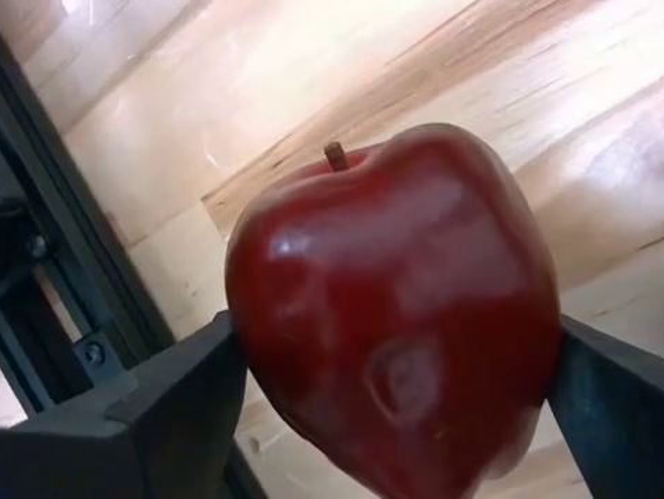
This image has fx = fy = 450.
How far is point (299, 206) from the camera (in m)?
0.09
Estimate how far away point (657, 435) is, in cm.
6.9
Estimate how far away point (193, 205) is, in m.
0.17
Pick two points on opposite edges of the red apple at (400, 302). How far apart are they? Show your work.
Actual size ≈ 8.0 cm
Edges: (306, 166), (513, 466)
Size in pixels = sqrt((513 - 306)^2 + (466 - 166)^2) = 364 px
